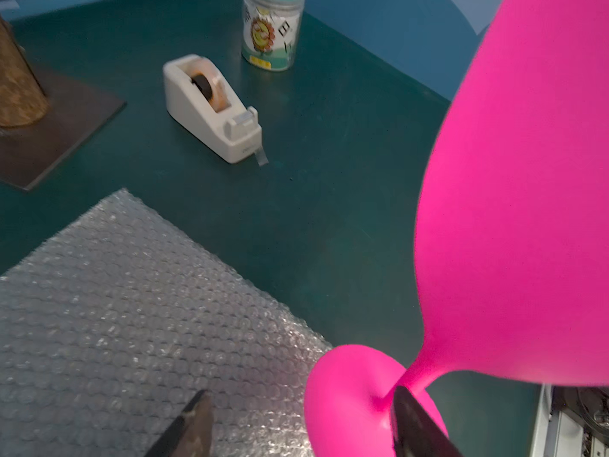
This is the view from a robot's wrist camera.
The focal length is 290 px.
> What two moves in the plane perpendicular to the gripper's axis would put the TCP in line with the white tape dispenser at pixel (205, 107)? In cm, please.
Shift 9.8 cm left and 4.6 cm up.
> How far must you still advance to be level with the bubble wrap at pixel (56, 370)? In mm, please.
Something like 61 mm.
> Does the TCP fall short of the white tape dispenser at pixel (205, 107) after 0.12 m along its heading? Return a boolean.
true
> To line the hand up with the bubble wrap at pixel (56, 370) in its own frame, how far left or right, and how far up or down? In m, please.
Move the gripper 0.161 m left and 0.082 m down.
